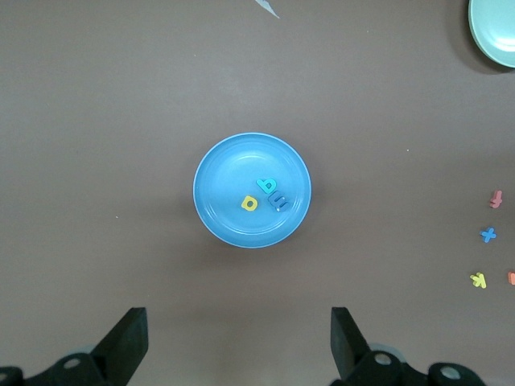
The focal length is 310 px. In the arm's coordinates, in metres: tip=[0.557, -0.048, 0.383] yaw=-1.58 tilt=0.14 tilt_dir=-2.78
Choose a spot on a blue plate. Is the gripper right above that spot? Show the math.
Blue plate: pixel (253, 182)
Going straight down, the gripper lands at: (242, 183)
Gap right in the image ≈ 0.018 m
Gap up in the image ≈ 0.000 m
Image right, in the arm's axes = (cos(yaw), sin(yaw)) = (cos(-1.58), sin(-1.58)) = (-0.009, -1.000)
Image up, in the arm's axes = (-sin(yaw), cos(yaw)) = (1.000, -0.009)
Move = gap right × image right + gap up × image up = 0.018 × (-0.009, -1.000) + 0.000 × (1.000, -0.009) = (0.000, -0.018) m
Goal = tip + move = (0.557, -0.048) + (0.000, -0.018) = (0.557, -0.066) m
Length of the move = √(0.000² + (-0.018)²) = 0.018 m
Lined up (within 0.02 m)? 0.018 < 0.02, so yes
